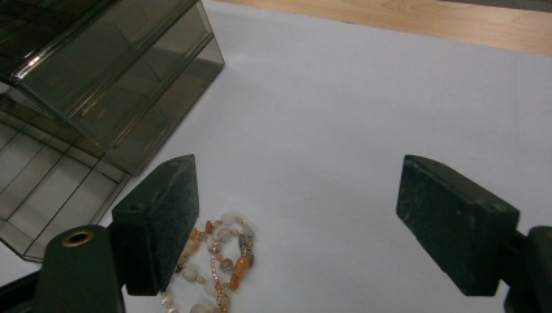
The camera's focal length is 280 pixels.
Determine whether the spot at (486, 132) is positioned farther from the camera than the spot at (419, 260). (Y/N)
Y
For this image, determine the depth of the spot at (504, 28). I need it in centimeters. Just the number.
26.4
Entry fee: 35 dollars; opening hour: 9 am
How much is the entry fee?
The entry fee is 35 dollars.
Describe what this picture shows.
A gripper with two dark fingers is held over a white surface with a see-through smoky plastic container and some beaded jewelry on it.
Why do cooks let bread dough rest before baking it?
Resting gives the yeast time to make gas, so the dough rises and the bread turns out lighter.
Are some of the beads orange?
Yes, some are.
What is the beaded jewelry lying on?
A white surface
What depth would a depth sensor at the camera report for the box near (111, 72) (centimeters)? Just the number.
17.3
